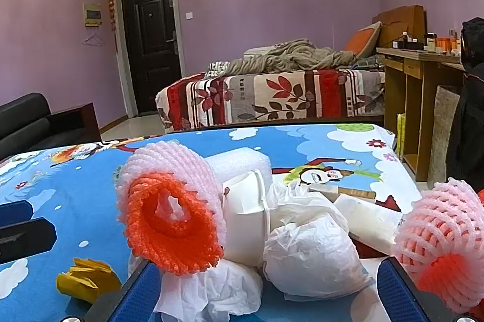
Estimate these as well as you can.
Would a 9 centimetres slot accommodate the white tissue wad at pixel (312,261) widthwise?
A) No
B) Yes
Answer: B)
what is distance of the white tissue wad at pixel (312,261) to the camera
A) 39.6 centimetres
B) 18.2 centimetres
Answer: B)
